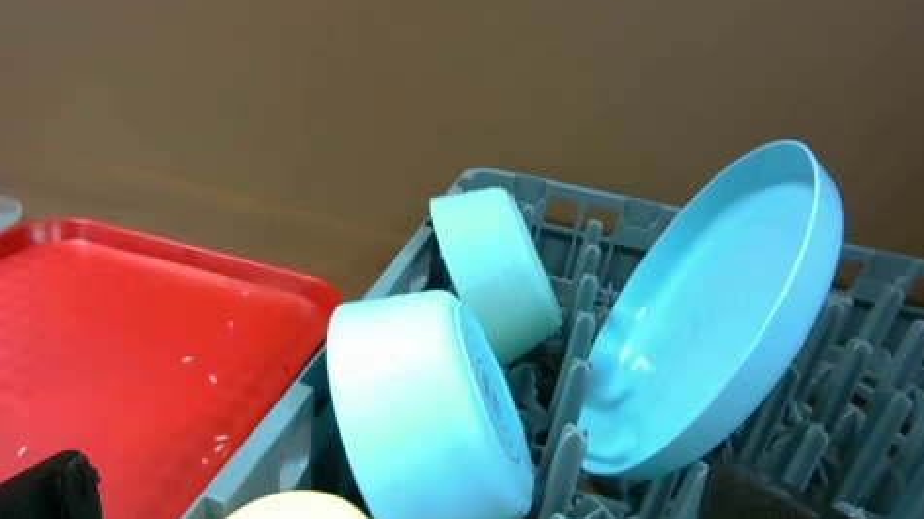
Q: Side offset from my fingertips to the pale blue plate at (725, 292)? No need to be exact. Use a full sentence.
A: I need to move sideways to line up with the pale blue plate at (725, 292), and the move is 17 centimeters right.
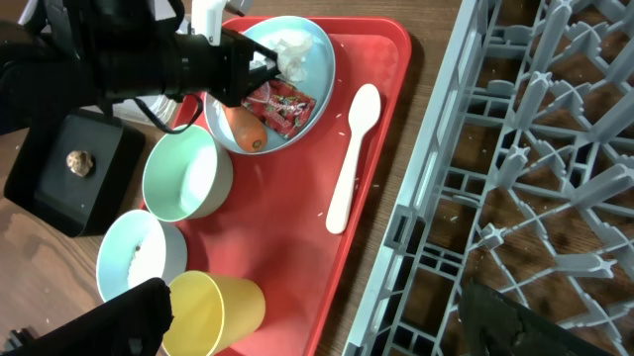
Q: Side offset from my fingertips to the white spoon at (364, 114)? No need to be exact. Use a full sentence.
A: I need to move sideways to line up with the white spoon at (364, 114), and the move is 5 centimeters right.
